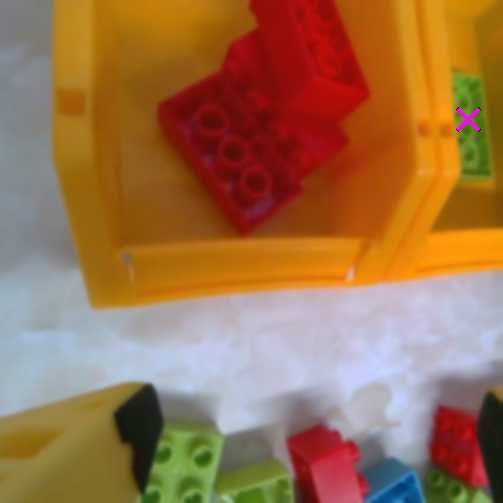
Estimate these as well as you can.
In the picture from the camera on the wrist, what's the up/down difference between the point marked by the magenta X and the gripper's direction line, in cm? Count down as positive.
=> -3.7
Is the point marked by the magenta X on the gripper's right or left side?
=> right
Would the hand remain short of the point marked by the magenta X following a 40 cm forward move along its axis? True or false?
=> False.
